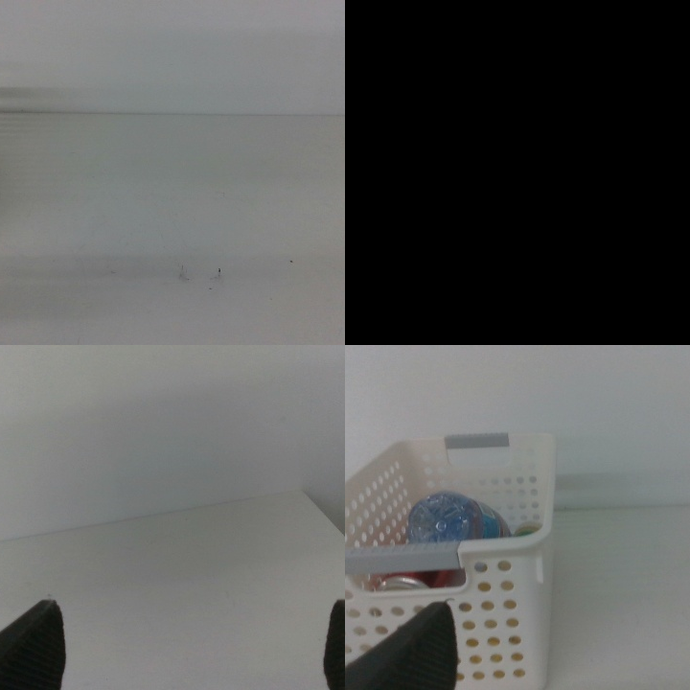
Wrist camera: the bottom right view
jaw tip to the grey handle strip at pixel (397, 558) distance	7in.
